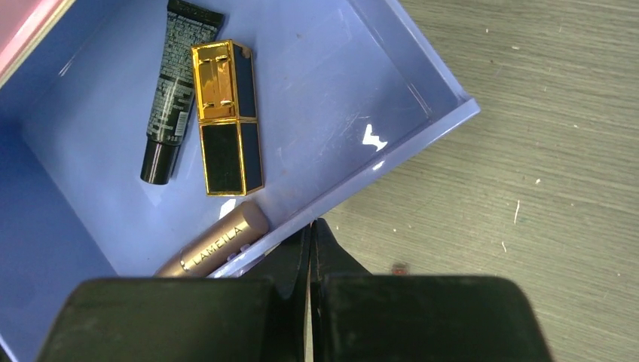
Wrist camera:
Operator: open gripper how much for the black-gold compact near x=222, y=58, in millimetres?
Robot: about 28 millimetres
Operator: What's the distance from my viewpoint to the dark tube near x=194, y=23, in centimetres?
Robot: about 16.6 centimetres
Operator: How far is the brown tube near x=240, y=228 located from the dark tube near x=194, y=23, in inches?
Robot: about 4.3 inches
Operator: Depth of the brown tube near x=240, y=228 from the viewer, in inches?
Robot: about 6.6 inches
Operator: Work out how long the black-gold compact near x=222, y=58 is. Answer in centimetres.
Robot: about 7.4 centimetres
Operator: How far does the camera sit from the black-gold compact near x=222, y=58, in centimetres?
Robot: about 15.6 centimetres
